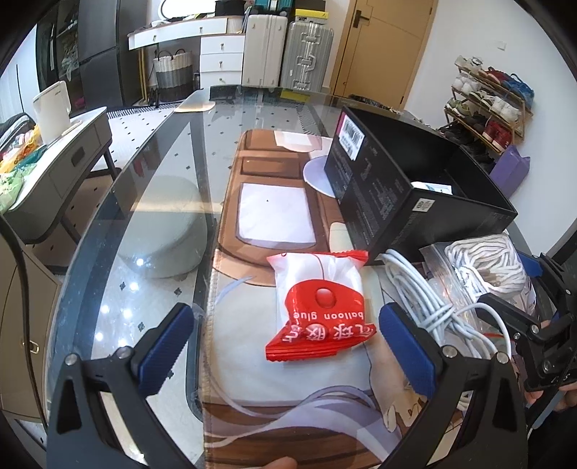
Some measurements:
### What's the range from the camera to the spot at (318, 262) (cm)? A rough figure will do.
12 centimetres

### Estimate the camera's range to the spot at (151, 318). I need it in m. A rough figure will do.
0.11 metres

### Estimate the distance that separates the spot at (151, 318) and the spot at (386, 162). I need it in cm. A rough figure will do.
17 centimetres

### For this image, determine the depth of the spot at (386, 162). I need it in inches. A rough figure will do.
5 inches

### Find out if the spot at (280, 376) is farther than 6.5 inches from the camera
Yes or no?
no

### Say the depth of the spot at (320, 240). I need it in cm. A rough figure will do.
16 centimetres

